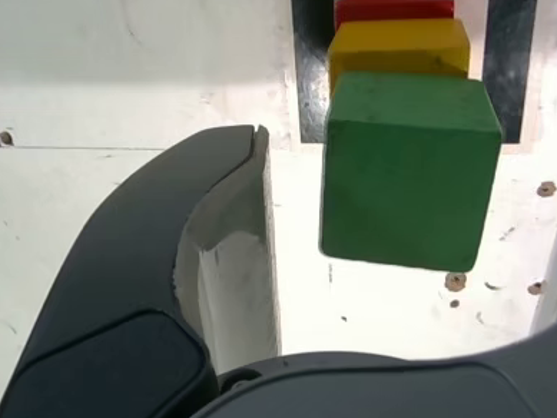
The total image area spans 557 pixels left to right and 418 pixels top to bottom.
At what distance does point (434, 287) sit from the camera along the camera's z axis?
29.5cm

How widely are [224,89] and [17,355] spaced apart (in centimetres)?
26.4

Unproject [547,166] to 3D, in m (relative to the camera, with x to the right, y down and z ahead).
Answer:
(0.120, -0.019, 0.250)

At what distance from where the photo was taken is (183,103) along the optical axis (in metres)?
0.270

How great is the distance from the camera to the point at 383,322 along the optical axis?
0.314 metres

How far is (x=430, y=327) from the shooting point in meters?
0.309

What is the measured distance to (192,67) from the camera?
260 mm

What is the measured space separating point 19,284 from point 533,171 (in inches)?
12.16

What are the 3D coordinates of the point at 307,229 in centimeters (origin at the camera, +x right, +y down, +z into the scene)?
(1.5, 1.1, 29.3)

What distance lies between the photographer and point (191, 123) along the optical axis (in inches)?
10.83

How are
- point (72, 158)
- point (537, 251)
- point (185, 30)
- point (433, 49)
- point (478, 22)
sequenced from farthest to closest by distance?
point (72, 158), point (537, 251), point (185, 30), point (478, 22), point (433, 49)

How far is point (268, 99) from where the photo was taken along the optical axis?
260mm

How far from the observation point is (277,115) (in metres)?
0.263

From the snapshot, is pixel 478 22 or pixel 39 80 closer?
pixel 478 22

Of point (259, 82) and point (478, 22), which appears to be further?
point (259, 82)

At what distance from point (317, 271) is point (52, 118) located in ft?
0.534

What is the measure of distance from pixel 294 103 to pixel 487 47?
8.6 cm

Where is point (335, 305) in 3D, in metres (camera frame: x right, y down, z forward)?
(0.032, 0.053, 0.314)

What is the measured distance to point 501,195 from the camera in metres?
0.261

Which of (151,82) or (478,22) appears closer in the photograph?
(478,22)

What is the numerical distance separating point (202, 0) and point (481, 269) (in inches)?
7.38

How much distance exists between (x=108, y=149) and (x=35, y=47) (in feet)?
0.202

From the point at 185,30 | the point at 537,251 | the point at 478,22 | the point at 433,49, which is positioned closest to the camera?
the point at 433,49
